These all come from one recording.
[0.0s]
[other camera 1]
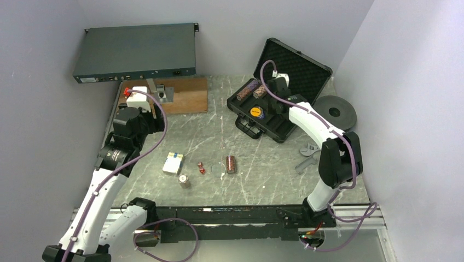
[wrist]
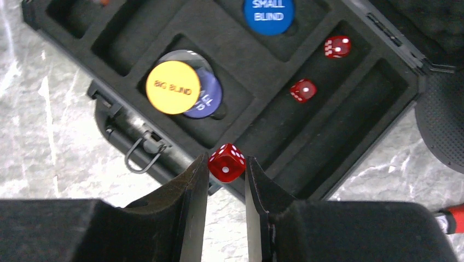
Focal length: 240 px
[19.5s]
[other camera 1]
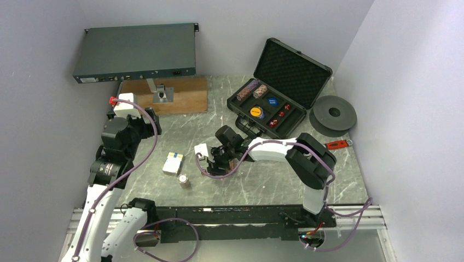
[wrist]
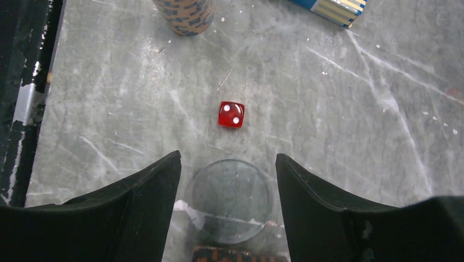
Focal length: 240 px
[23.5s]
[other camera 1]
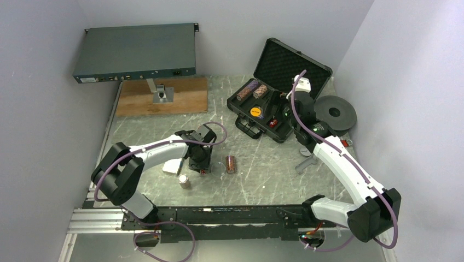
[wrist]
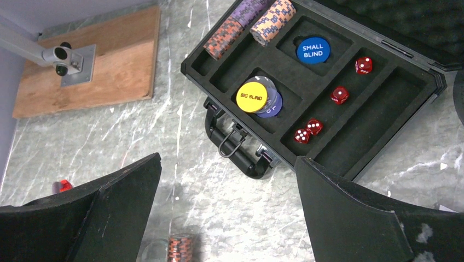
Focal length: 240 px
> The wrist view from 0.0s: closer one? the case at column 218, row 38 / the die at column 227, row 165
the die
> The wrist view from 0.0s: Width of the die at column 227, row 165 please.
2.2 centimeters
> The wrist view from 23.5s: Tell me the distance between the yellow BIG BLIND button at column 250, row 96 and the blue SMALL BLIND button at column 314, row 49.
12.2 centimeters
